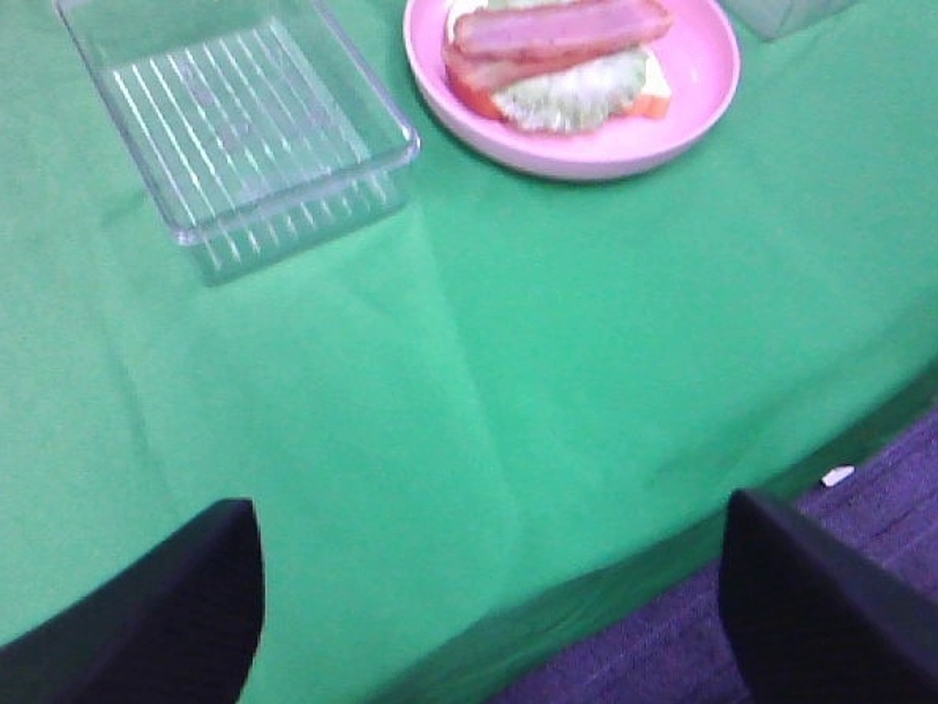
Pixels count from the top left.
gripper approach offset of the bacon strip at (581, 30): 421 millimeters
L/R of the bacon strip at (581, 30) w.r.t. gripper: Right
